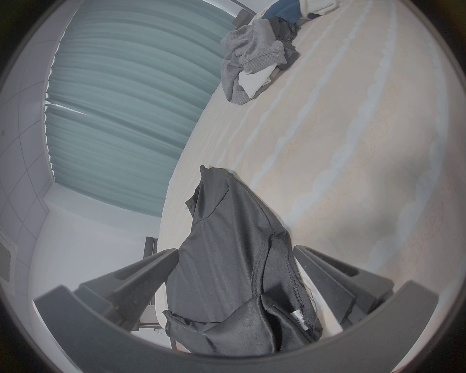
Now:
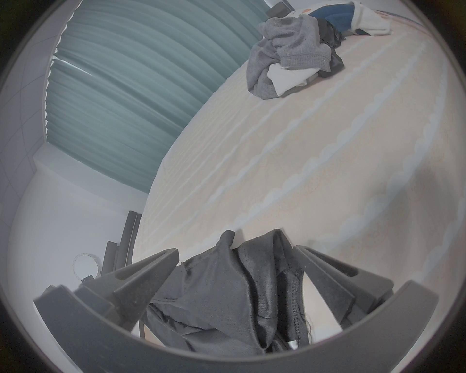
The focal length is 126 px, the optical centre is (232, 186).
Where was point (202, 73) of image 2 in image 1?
[189, 95]
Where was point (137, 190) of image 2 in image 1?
[151, 216]
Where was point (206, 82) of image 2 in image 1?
[196, 102]
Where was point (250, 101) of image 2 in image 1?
[231, 109]
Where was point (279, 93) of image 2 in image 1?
[250, 96]
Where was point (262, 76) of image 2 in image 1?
[235, 85]
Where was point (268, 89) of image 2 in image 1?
[242, 95]
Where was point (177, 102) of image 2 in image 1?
[172, 126]
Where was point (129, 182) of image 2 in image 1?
[142, 210]
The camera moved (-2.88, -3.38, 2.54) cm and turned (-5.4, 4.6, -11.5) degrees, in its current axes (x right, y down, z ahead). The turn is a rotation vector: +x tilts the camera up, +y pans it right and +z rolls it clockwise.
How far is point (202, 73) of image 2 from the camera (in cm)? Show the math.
Same point in image 1: (189, 95)
Lens distortion: too large to triangulate
Depth by eye ≈ 98.7 cm
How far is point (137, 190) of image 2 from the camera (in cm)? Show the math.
Same point in image 1: (151, 216)
Lens distortion: too large to triangulate
Depth by eye ≈ 214.2 cm
